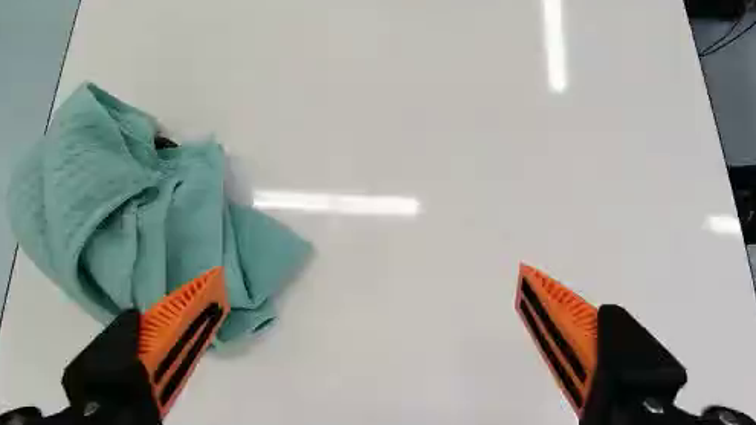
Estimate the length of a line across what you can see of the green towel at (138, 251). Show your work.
True span ≈ 14.2 cm
Endpoints: (95, 313), (215, 142)
Span in pixels = √((215 - 95)² + (313 - 142)²) = 209 px
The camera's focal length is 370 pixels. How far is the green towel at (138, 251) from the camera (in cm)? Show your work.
Depth = focal length × true span / span in pixels = 370 × 14.2 / 209 = 25.1 cm
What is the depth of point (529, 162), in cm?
31.0
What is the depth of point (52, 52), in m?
1.236
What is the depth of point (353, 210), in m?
0.297
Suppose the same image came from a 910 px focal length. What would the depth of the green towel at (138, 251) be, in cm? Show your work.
Depth = focal length × true span / span in pixels = 910 × 14.2 / 209 = 61.8 cm
